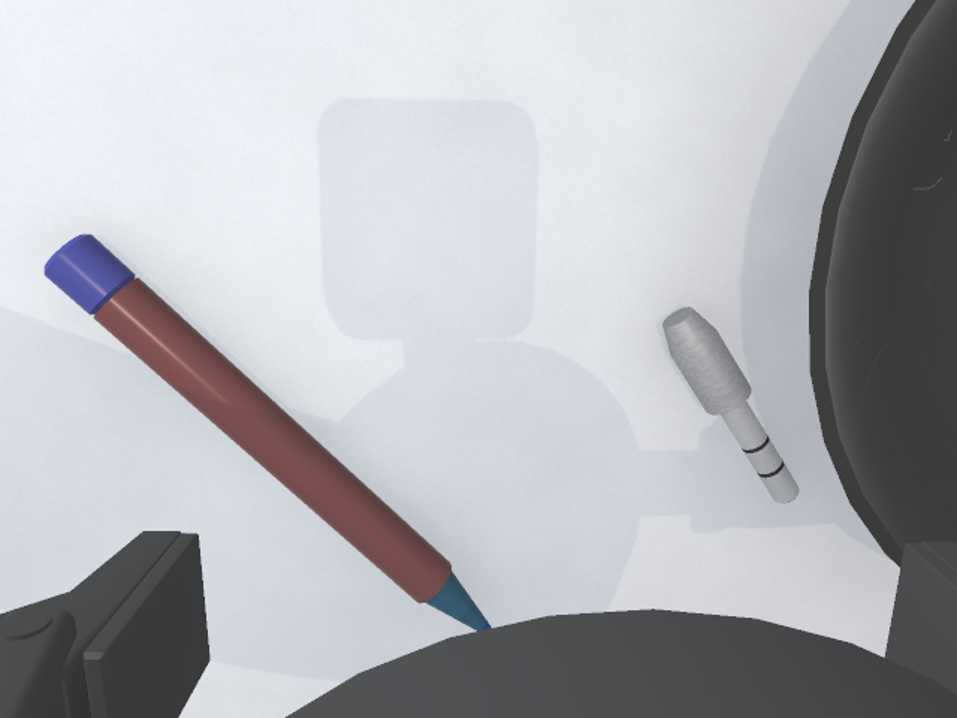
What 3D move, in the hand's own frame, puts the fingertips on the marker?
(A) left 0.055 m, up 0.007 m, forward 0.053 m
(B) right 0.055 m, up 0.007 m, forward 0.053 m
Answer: A
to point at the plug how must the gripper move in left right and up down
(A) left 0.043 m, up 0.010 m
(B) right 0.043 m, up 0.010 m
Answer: B
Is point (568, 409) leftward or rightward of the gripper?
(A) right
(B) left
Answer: A
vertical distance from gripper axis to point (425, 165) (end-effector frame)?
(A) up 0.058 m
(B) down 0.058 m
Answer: A
